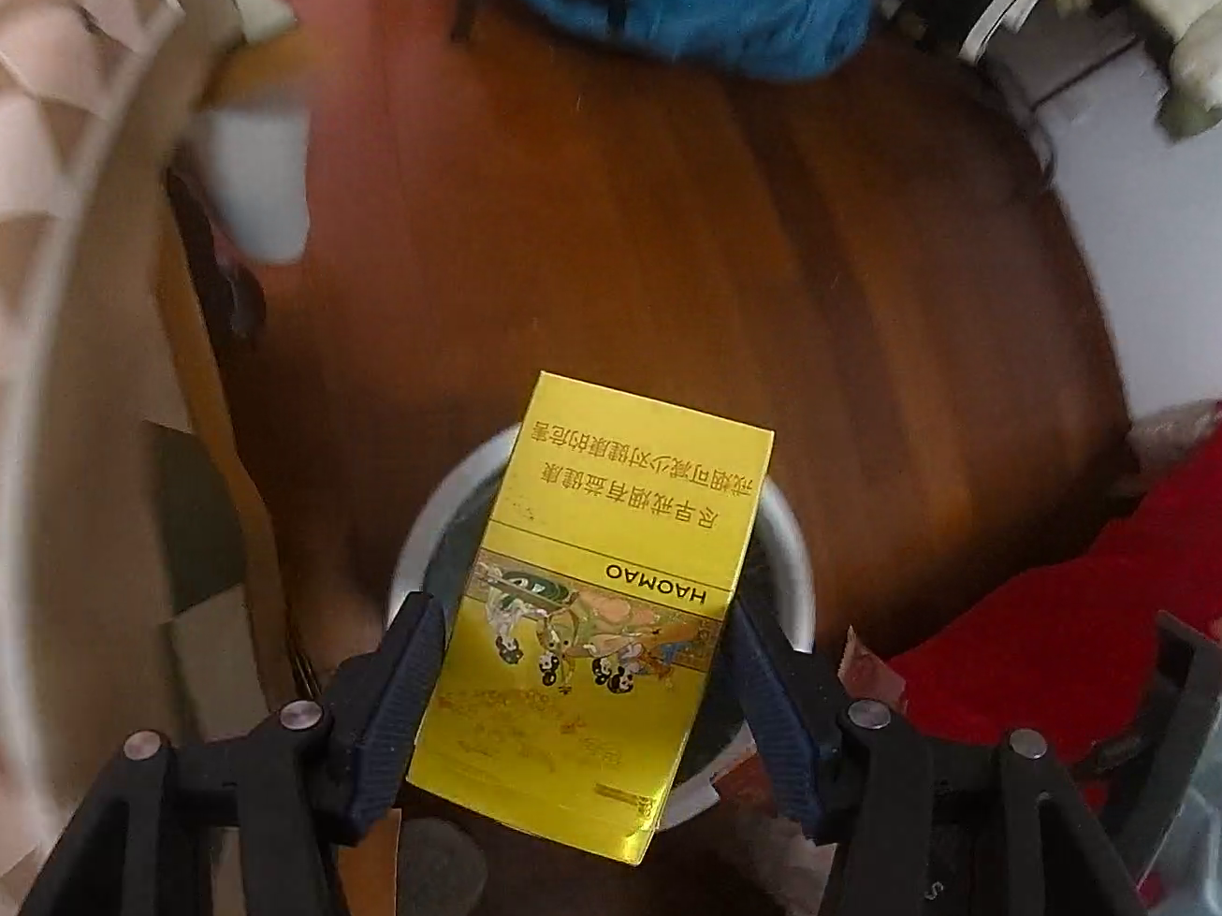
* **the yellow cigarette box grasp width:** 53 millimeters.
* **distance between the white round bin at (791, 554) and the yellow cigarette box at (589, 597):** 251 millimeters.
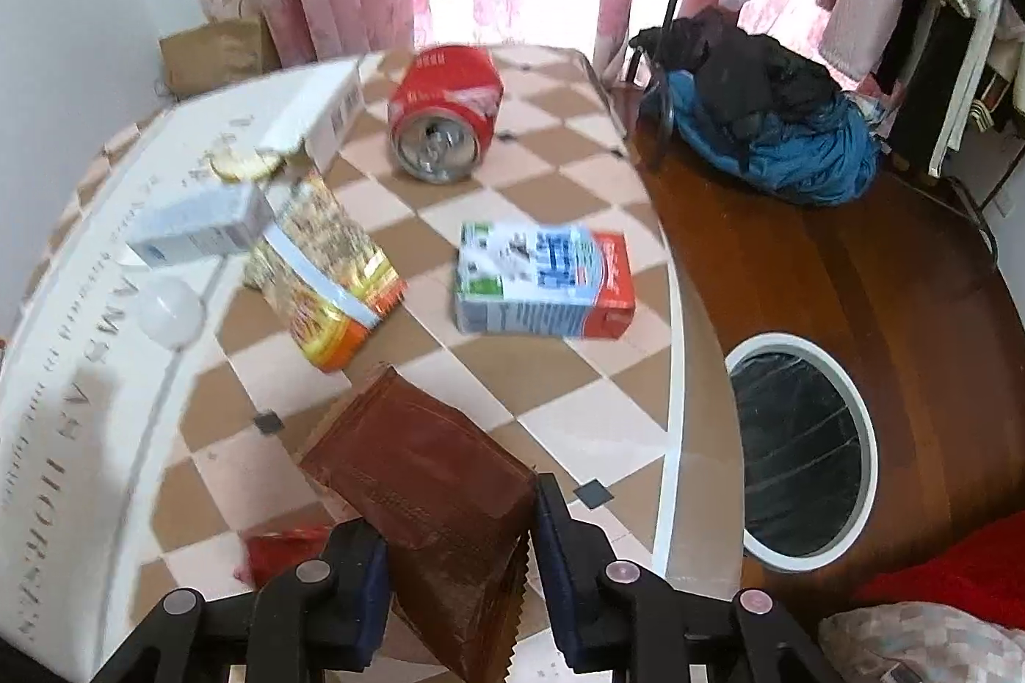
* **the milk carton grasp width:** 55 millimeters.
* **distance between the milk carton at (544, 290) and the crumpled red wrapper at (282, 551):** 153 millimeters.
